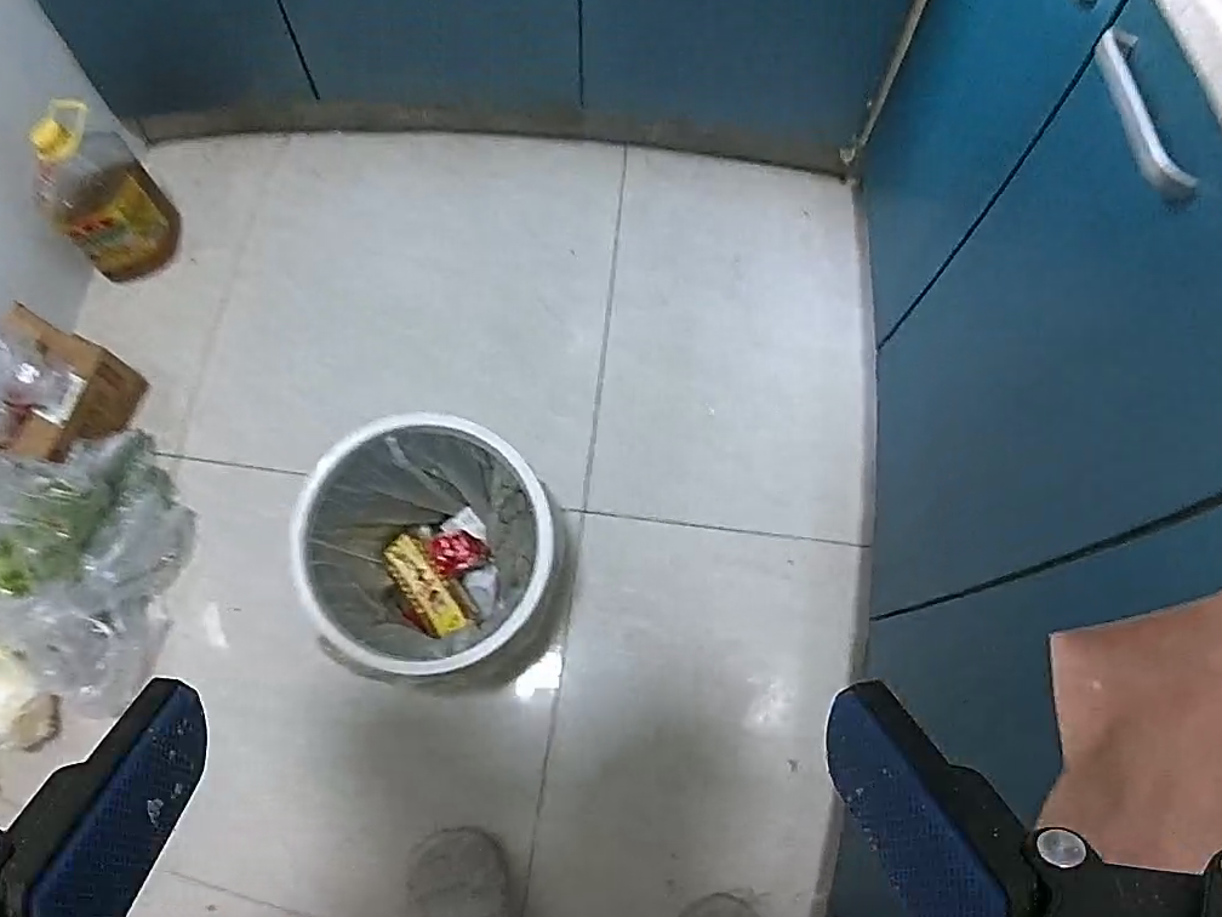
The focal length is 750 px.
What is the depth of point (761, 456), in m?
0.940
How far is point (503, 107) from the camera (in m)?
1.029
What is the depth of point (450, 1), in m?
0.824
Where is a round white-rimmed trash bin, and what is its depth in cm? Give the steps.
Position in the image: (401, 472)
Opposite edges: (303, 603), (545, 487)
Apparent size = √((545 − 303)² + (603 − 487)²) = 268 px
True size ≈ 25.1 cm
Distance = focal length × true size ÷ apparent size = 750 × 25.1 ÷ 268 = 70.2 cm
